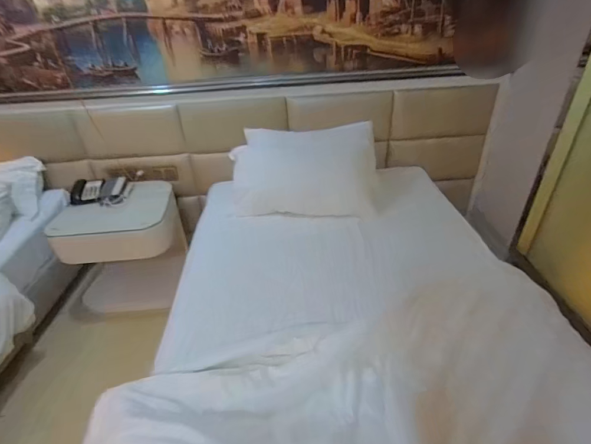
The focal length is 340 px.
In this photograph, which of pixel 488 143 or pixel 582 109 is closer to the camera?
pixel 582 109

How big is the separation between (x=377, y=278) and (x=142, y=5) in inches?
68.42

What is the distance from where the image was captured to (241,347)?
3.876ft

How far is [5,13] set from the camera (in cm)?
166.8

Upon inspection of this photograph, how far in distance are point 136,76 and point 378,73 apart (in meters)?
1.371

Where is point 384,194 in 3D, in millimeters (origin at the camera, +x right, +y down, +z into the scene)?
(440, -136, 1681)

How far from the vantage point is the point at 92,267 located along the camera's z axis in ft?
6.892

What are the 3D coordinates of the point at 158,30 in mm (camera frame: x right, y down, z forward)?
(-712, -994, 1760)

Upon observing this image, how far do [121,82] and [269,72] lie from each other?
0.833 meters

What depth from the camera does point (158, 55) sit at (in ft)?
6.000

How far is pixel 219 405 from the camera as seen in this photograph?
0.856 m

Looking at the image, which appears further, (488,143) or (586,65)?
(488,143)

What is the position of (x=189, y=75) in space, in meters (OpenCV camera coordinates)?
(-0.591, -0.818, 1.893)

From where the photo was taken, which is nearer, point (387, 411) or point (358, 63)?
point (387, 411)

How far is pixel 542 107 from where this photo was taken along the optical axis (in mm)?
1762

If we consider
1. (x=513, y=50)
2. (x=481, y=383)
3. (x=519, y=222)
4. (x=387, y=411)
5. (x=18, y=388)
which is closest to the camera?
(x=387, y=411)

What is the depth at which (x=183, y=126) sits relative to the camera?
2.037 meters

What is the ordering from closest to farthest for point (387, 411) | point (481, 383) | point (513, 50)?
point (387, 411) < point (481, 383) < point (513, 50)

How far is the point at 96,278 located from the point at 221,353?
1345 millimetres

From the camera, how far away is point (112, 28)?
5.716ft

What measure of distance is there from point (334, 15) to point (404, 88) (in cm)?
60.8

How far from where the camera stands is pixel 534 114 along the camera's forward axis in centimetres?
182.8

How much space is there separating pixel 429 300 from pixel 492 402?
37.0 cm
